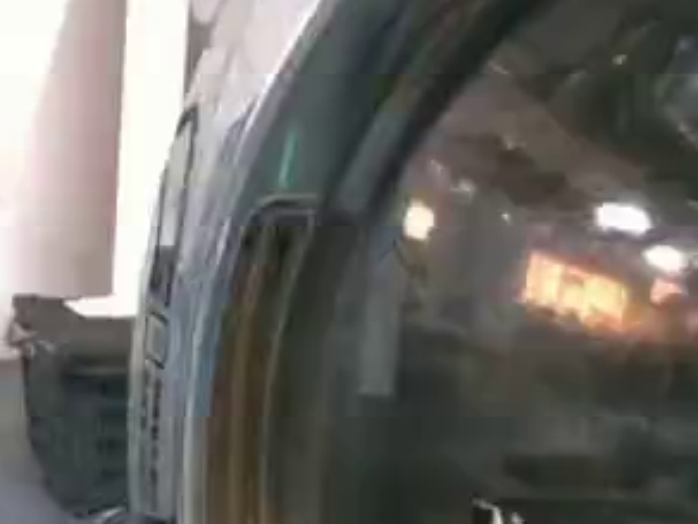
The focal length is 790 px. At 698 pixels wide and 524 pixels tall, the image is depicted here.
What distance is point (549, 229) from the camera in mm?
314

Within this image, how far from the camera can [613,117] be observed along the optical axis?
1.010 ft

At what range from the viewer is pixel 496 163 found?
31.3cm

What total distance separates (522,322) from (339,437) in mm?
86

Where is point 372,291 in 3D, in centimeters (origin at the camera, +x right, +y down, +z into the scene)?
(0.9, 1.3, 32.3)

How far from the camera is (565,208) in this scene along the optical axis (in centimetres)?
31.3

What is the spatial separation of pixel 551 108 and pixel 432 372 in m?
0.11

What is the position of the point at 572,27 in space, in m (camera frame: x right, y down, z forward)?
(0.079, -0.082, 0.298)

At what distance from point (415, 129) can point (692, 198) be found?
0.344ft

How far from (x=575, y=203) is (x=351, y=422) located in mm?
122

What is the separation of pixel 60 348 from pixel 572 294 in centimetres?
139.3

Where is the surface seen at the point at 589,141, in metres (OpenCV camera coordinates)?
(0.089, -0.044, 0.311)

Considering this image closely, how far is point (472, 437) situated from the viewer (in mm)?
318

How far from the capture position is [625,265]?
309 mm

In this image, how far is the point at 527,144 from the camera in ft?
1.02

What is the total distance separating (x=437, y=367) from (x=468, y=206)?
0.07 meters

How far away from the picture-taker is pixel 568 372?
31.1 cm

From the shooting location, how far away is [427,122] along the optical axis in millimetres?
308
